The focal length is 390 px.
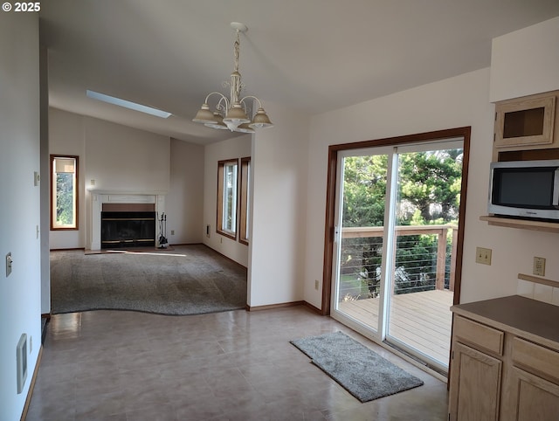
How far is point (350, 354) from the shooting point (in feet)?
11.5

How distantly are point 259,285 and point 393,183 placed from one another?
202 centimetres

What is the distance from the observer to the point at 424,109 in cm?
321

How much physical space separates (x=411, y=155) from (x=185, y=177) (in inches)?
254

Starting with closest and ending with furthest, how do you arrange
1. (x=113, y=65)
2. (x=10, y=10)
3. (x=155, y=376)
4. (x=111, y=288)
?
(x=10, y=10), (x=155, y=376), (x=113, y=65), (x=111, y=288)

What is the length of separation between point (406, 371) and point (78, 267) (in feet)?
18.3

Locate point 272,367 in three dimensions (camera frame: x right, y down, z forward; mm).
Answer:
(-55, 1315, 3266)

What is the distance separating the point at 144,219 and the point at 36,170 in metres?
5.53

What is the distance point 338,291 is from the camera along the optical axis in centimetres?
447

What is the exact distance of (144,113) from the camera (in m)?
6.53

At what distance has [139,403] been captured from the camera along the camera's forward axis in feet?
8.75

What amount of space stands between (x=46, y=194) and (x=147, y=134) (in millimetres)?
4334

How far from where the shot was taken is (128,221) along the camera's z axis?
8.41 meters

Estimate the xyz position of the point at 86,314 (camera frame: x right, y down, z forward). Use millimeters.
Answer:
(-2186, 1179, 4398)

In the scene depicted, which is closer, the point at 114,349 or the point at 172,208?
the point at 114,349

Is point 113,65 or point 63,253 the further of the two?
point 63,253

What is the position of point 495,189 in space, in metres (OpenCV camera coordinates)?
(1.28, -0.12, 2.30)

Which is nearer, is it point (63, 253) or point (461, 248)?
point (461, 248)

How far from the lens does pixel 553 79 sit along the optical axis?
2.07 m

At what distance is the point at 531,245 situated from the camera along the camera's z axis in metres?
2.40

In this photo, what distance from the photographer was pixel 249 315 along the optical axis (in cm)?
452

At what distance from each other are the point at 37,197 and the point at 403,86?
323 cm

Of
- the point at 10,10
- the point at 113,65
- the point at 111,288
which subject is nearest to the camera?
the point at 10,10
